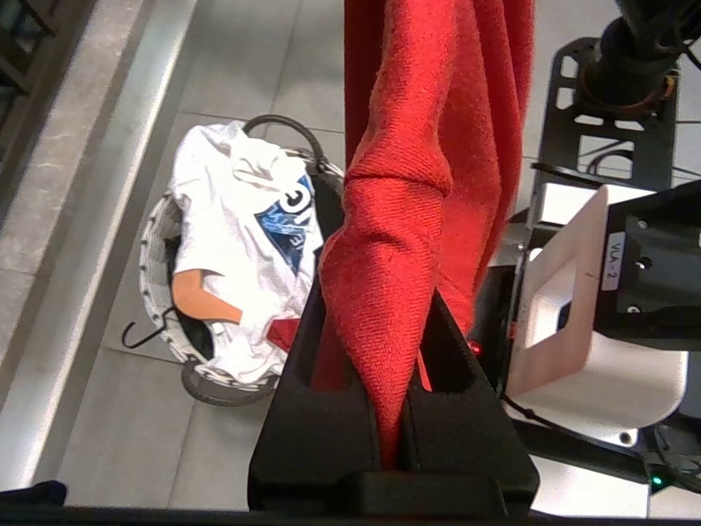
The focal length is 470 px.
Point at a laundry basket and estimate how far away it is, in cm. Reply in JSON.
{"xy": [159, 265], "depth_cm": 79.8}
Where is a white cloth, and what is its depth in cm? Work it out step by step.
Pixel: (240, 185)
Opposite edges: (239, 122), (257, 381)
Apparent size = √((257 − 239)² + (381 − 122)²) = 260 px
Physical size ≈ 40.4 cm
Distance from the camera = focal length × physical size / apparent size = 470 × 40.4 / 260 = 73.0 cm
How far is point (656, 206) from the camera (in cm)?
30.1
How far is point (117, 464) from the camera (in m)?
0.96
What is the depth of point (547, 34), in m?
1.17
